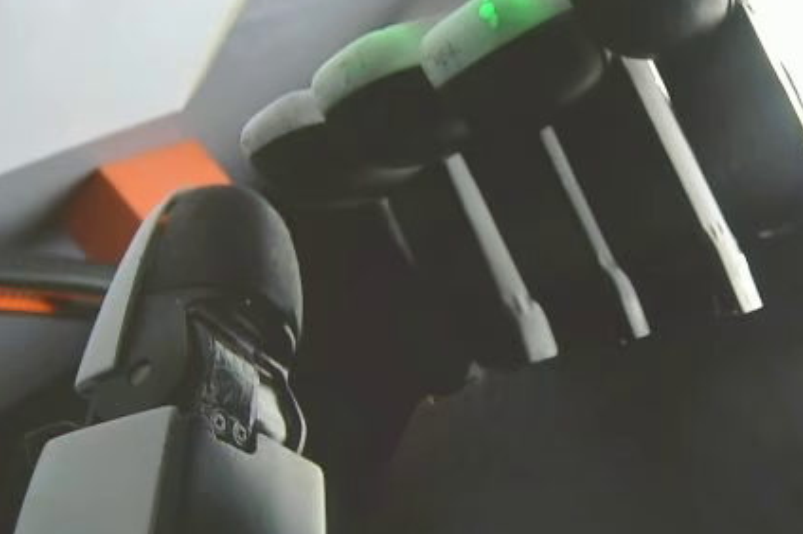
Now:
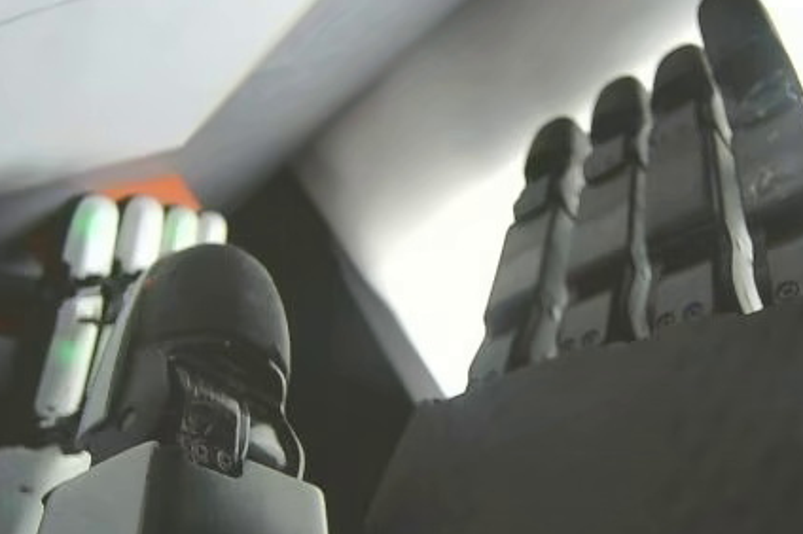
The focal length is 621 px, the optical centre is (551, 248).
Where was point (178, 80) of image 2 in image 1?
[151, 38]
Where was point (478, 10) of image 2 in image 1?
out of view
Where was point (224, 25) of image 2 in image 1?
out of view
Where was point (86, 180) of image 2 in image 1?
[90, 153]
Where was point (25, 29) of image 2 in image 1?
out of view
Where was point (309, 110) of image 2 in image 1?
[321, 61]
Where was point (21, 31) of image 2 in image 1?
out of view
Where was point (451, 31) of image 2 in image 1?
out of view
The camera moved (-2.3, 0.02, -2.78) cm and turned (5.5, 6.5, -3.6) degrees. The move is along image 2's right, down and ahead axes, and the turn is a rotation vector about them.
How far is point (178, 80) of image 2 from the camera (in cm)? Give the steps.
Match in image 1: (151, 38)
Lens distortion: small
Without the rotation = (151, 38) rotated by (-5.5, -6.5, 3.6) degrees = (71, 60)
Parallax in x = 71 − 178 = -107 px
Pixels from centre = 71 − 551 = -480 px
Depth = (focal length × move right − pixels from centre × move ahead) / parallax = (621 × (-2.3) − (-480) × (-2.78)) / (-107) = (-1428.3 − 1334.4) / (-107) = -2762.7 / (-107) = 25.8 cm
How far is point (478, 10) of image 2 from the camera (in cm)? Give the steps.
Match in image 1: out of view, so can't triangulate
Depth by eye ≈ 40.3 cm
